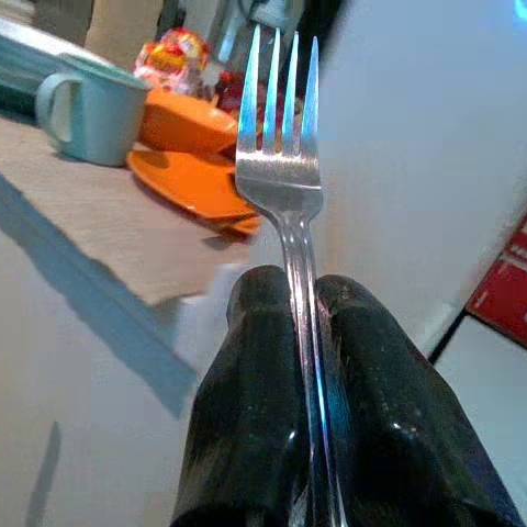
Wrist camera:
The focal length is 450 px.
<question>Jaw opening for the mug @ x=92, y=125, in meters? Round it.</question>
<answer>0.09 m.</answer>
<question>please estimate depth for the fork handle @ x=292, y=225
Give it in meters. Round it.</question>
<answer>0.12 m.</answer>
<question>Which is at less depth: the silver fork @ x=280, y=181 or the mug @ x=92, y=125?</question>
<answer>The silver fork.</answer>
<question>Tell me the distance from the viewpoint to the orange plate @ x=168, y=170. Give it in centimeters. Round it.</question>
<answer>45 cm.</answer>
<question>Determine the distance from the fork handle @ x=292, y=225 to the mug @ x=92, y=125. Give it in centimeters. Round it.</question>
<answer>34 cm.</answer>
